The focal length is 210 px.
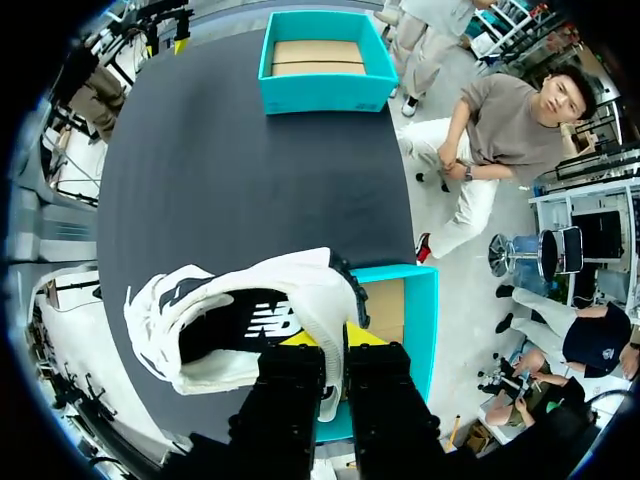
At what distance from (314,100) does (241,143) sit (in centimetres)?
20.2

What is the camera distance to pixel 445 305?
4.501ft

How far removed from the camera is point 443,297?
53.86 inches

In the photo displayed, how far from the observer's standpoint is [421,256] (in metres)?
1.274

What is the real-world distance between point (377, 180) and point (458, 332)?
1.549 m

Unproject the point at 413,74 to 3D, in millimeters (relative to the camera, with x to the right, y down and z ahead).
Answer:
(532, -1179, 1009)

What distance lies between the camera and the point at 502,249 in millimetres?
1398

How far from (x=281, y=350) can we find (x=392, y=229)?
0.434m

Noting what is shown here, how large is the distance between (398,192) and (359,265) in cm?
20.0

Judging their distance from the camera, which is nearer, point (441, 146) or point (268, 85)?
point (268, 85)

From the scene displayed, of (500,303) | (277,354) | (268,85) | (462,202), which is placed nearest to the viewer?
(277,354)

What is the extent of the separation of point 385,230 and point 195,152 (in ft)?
1.694

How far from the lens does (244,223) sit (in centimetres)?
42.9

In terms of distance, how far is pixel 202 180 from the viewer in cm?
41.1

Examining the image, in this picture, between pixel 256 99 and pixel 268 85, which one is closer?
pixel 268 85

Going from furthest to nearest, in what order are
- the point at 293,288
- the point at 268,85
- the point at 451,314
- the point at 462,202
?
the point at 451,314 → the point at 462,202 → the point at 268,85 → the point at 293,288

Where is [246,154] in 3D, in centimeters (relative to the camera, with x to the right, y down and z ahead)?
(-21.0, -21.5, 42.9)

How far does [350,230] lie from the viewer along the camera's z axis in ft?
1.520

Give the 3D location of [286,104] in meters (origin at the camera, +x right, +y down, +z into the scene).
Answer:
(-0.117, -0.336, 0.406)

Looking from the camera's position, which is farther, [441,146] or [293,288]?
[441,146]

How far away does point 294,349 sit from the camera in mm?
84

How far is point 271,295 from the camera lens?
13.6cm

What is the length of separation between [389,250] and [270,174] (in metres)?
0.323
